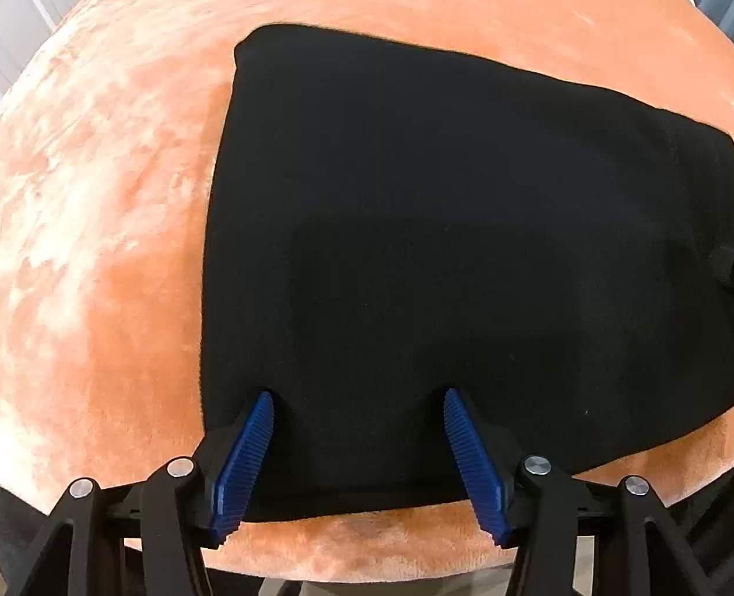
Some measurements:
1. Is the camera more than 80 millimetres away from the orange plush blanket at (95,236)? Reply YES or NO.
YES
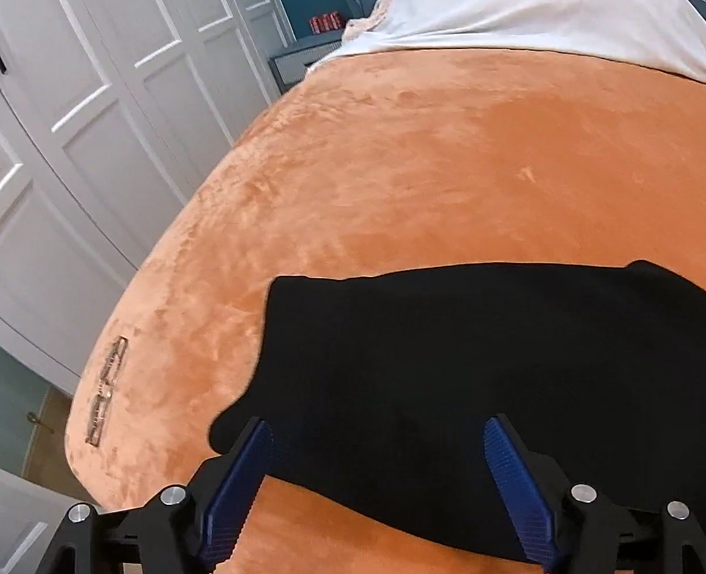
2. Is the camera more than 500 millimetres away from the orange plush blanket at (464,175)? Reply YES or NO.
NO
